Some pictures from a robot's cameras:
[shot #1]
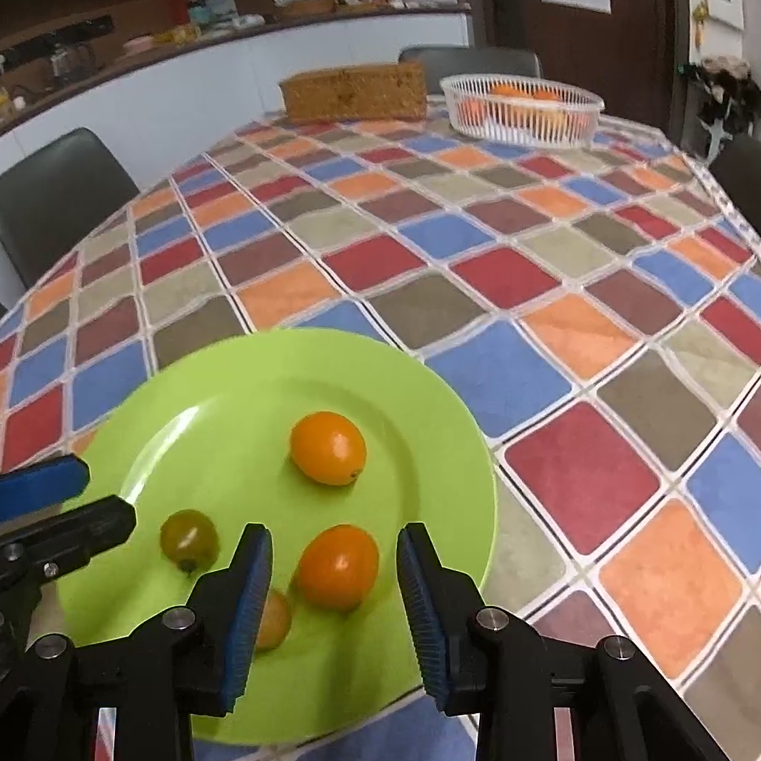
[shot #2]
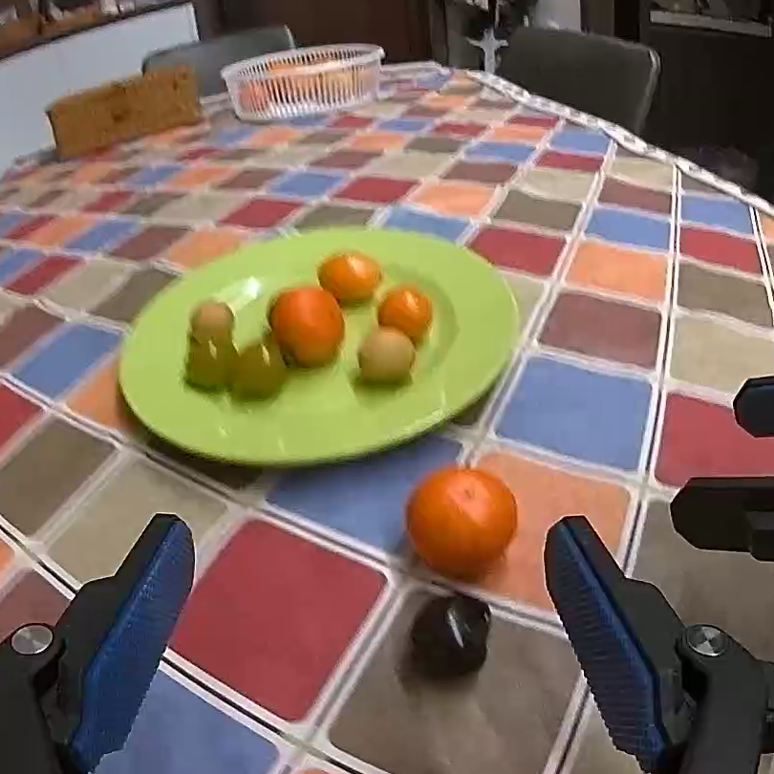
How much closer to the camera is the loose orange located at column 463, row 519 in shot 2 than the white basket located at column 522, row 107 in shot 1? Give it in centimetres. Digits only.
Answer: 27
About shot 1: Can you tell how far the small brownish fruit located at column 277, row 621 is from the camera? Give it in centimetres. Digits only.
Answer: 15
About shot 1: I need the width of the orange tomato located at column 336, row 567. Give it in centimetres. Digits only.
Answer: 3
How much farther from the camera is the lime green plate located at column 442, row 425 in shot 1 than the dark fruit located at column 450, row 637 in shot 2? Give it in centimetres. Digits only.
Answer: 4
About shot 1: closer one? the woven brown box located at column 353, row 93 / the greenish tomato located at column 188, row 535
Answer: greenish tomato
